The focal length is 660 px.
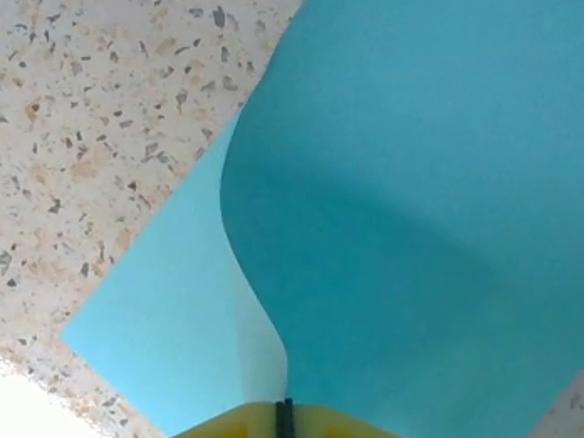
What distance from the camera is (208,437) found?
0.080 m

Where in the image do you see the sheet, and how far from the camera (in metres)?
(527, 158), 0.148 metres

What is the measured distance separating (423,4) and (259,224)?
64mm

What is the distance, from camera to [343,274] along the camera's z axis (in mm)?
152

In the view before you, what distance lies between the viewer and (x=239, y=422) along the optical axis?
0.273 ft

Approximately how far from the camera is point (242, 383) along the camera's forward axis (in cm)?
15.1

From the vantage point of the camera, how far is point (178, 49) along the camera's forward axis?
0.159 meters

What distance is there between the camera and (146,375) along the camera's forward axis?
0.153 meters

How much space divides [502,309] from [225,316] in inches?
2.44

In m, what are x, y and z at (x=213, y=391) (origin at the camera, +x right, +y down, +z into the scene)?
(-0.018, 0.039, 0.151)

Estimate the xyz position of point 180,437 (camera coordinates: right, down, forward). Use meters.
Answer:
(-0.013, 0.026, 0.079)

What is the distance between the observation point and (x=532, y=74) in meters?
0.149

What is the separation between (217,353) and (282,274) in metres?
0.024

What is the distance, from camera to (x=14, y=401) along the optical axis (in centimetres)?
15.7

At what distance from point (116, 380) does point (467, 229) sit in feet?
0.289
